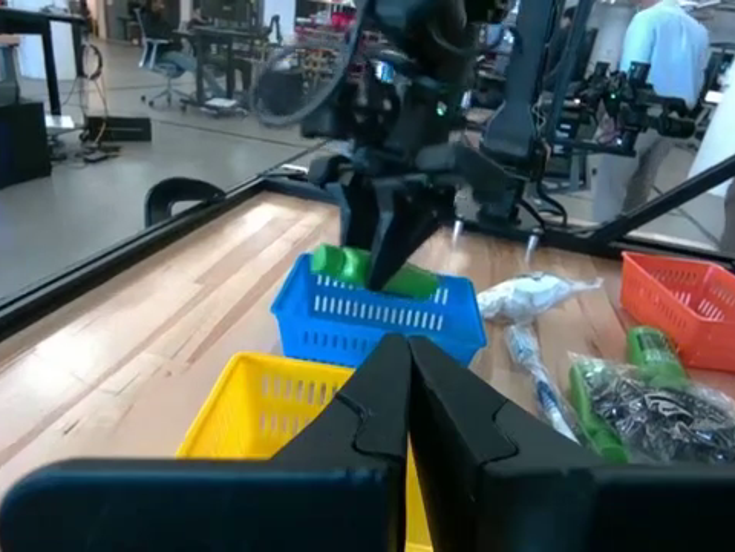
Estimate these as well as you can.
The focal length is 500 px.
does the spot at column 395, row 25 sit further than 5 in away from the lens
Yep
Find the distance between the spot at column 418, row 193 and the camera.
13.1 in
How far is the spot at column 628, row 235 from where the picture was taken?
30.2 in
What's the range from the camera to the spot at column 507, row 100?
25.2 in
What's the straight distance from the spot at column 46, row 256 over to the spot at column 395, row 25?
99.5 in
